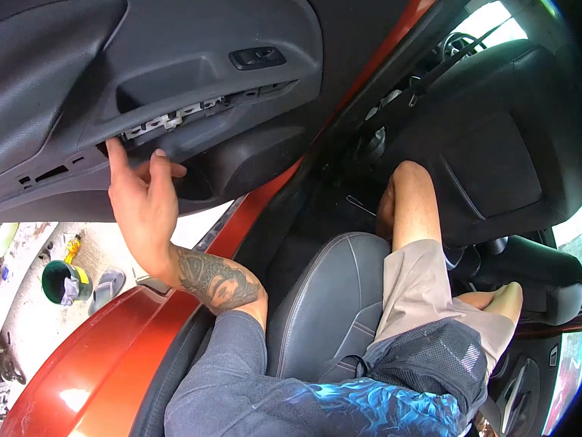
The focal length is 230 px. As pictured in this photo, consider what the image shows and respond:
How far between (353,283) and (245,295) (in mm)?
206

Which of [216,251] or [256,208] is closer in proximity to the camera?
[216,251]

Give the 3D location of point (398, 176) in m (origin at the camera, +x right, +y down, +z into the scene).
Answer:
(0.254, -0.097, 0.498)

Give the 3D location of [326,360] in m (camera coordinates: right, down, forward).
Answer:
(0.071, 0.252, 0.359)

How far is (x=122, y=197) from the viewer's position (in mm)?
165

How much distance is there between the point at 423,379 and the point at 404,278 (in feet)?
0.647

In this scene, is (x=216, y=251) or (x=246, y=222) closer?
(x=216, y=251)

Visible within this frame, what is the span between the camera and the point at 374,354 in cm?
36.8

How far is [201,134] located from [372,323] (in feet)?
1.476

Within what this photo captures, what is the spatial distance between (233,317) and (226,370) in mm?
92

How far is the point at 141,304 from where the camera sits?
0.330 metres

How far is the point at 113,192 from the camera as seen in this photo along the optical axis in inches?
6.52

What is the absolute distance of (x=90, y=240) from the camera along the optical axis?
2.391ft

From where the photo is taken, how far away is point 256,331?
0.945 feet

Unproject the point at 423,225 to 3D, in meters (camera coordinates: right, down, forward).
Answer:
(0.272, 0.012, 0.420)

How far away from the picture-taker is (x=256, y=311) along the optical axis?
1.108ft

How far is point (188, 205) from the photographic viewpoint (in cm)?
45.5

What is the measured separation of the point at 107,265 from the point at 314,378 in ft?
3.038

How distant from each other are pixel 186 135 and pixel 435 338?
479mm

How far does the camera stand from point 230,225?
24.96 inches
